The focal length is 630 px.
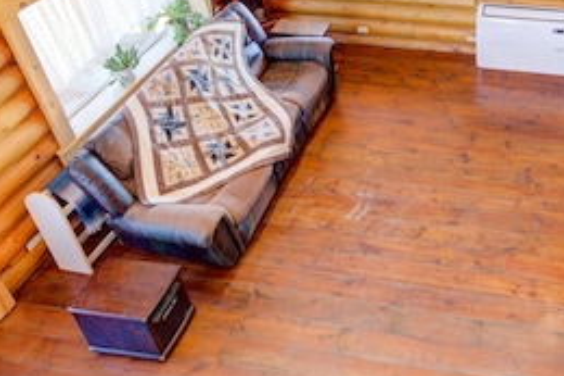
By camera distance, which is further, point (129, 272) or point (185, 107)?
point (185, 107)

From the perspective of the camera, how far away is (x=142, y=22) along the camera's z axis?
5617 mm

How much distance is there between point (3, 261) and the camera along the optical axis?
457cm

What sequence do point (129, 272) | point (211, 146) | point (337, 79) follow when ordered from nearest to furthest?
1. point (129, 272)
2. point (211, 146)
3. point (337, 79)

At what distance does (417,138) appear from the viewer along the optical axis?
526cm

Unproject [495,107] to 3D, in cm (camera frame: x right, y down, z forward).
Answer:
(191, -71, 542)

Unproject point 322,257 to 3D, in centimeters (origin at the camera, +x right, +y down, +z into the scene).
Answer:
(30, 45, 448)

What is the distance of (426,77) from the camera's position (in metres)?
5.96

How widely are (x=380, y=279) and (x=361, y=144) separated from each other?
1.43 metres

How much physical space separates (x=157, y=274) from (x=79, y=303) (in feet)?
1.46

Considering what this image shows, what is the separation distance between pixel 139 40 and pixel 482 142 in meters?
3.06

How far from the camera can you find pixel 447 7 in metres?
5.94

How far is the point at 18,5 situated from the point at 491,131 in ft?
12.0

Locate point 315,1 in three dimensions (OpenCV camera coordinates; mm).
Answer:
(361, -1977, 6490)

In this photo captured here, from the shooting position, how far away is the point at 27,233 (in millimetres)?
4708

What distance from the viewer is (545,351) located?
12.0ft

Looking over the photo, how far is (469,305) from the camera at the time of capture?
13.0ft

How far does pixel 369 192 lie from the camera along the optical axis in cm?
486

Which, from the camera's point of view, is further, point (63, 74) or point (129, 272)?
point (63, 74)

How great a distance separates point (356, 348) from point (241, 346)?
0.70 meters

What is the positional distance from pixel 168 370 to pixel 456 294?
1.78m

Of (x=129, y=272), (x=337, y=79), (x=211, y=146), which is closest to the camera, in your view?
(x=129, y=272)

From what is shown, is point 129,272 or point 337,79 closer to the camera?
point 129,272
